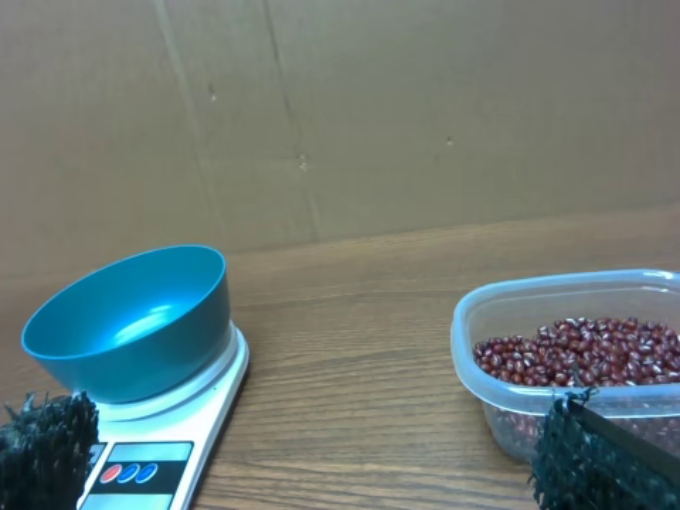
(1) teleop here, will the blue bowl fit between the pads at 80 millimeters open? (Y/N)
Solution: N
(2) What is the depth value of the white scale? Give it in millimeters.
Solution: Roughly 342 millimeters
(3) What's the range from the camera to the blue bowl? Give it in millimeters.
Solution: Roughly 312 millimeters
